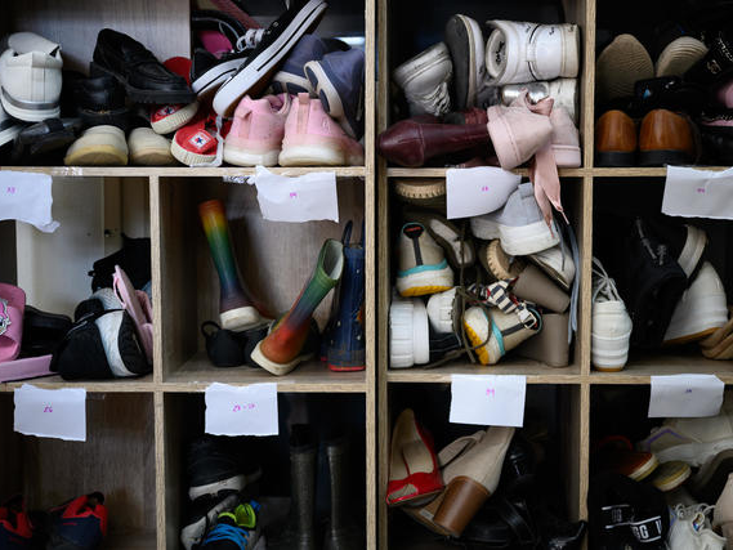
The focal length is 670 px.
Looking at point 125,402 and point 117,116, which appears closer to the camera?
point 117,116

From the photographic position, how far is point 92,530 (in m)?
1.39

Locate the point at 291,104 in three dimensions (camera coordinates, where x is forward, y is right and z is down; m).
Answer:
(1.34, -0.15, -0.34)

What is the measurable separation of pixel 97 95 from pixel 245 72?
1.01ft

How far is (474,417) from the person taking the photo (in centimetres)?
129

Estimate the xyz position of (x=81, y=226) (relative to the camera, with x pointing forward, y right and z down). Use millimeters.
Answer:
(1579, -668, -115)

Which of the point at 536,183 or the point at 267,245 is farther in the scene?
the point at 267,245

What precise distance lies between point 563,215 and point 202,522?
3.12 feet

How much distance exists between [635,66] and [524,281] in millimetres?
485

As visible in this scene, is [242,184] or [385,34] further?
[242,184]

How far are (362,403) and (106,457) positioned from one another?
632 mm

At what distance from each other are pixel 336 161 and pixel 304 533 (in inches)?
30.5

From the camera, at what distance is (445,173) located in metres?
1.28

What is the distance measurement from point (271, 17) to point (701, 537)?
1425 millimetres

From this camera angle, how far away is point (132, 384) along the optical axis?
1.31 meters

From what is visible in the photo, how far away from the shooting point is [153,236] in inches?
50.8

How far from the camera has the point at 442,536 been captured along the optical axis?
1.47m

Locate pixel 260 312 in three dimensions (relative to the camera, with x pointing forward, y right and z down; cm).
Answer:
(154, -24, 9)

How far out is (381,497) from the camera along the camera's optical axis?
1360mm

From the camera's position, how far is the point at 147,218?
1589mm

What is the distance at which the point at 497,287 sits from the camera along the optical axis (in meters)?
1.36
